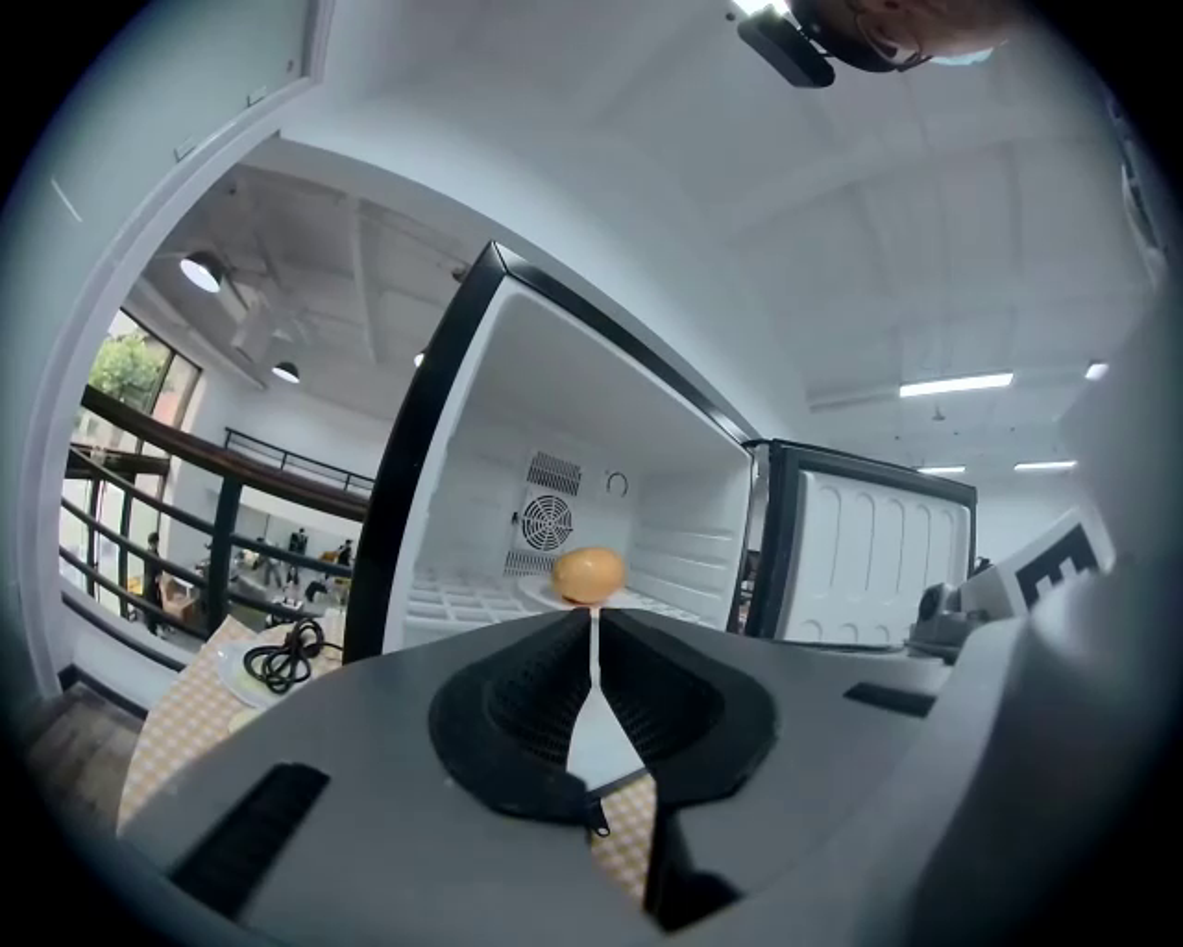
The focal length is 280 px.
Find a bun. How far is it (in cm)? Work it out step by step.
Position in the image: (588, 576)
Endpoints: (551, 577), (623, 577)
Apparent size = 623 - 551 = 72 px
Real size ~ 8.0 cm
Distance from the camera = focal length * real size / apparent size = 280 * 8.0 / 72 = 31.1 cm
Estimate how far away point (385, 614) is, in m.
0.121
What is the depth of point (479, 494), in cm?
35.2
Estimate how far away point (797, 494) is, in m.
0.323
